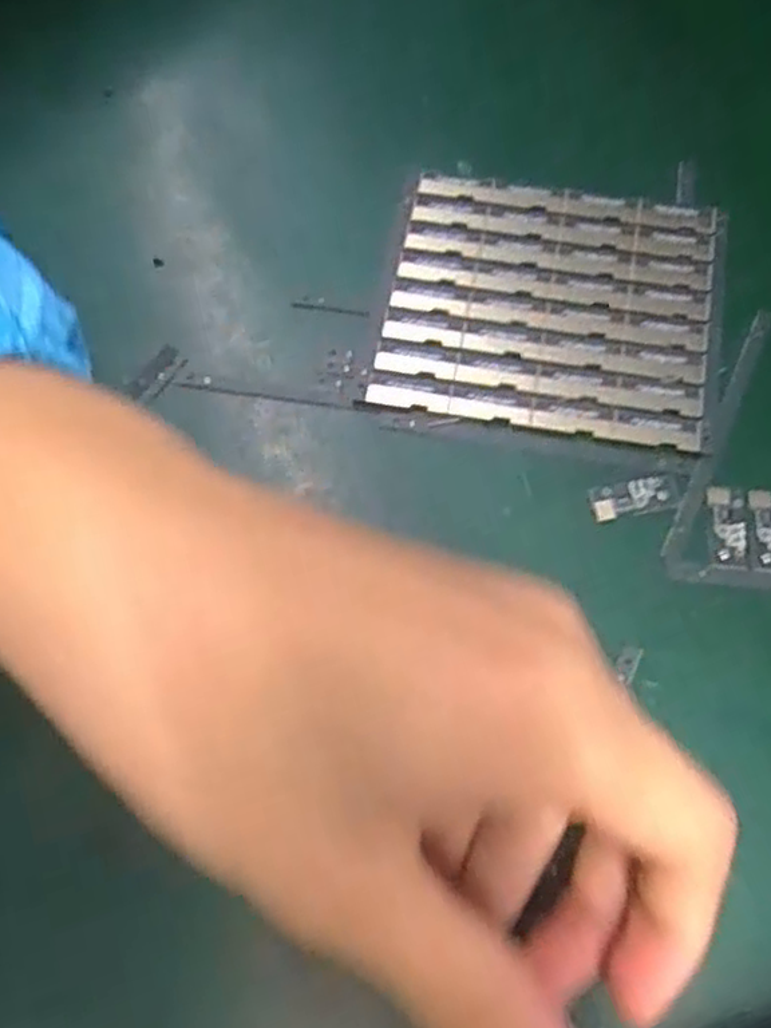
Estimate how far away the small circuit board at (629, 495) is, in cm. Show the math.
Edge pixels: (590, 506), (681, 488)
Physical span ≈ 2.7 cm
Span in pixels = √((681 − 590)² + (506 − 488)²) = 93 px
Focal length ≈ 940 px
Depth = focal length × physical span ÷ span in pixels = 940 × 2.7 ÷ 93 = 27.3 cm
